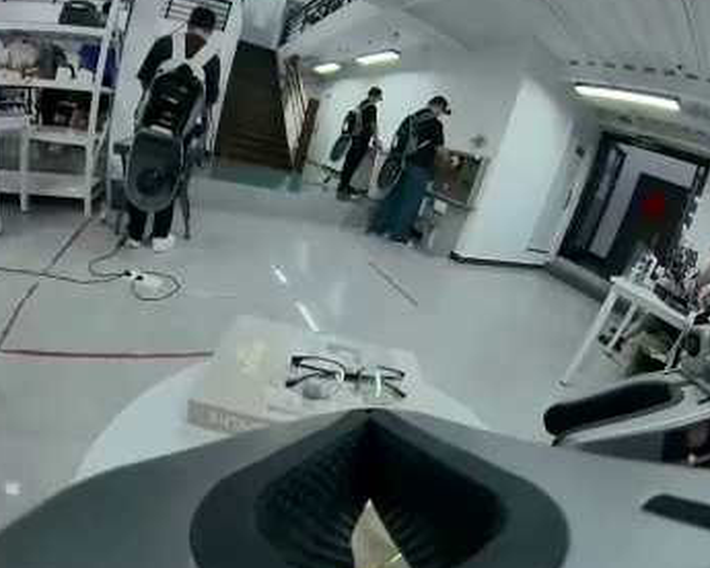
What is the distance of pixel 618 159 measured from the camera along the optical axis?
4336mm

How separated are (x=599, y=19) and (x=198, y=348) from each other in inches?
159.61

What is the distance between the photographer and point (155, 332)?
4.303 feet

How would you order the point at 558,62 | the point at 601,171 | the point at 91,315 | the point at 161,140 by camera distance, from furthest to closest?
the point at 601,171 → the point at 558,62 → the point at 161,140 → the point at 91,315

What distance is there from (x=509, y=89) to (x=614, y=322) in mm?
3162

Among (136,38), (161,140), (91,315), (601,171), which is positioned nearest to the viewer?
(91,315)

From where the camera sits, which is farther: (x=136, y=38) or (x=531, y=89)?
(x=531, y=89)

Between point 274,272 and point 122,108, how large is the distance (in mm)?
2123

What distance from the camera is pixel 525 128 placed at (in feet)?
10.66

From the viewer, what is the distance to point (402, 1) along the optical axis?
103.89 inches

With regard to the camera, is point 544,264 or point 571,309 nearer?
point 571,309

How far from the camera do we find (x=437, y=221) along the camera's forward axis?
3630mm

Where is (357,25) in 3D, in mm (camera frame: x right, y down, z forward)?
(6, -3737, 3660)

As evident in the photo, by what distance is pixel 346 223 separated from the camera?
391.7 cm

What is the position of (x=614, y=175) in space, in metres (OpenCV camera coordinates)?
(4.771, -1.928, 4.485)

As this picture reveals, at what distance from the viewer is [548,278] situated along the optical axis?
15.347 feet

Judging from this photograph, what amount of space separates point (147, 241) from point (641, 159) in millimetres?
8293

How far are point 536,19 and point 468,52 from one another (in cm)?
113.6

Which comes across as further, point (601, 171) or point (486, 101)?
point (601, 171)

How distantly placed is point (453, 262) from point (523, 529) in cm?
397.1

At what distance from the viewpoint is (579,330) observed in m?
2.91

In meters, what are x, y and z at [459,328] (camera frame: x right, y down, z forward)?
(0.787, 0.340, 2.264)

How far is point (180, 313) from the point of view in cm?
148.8
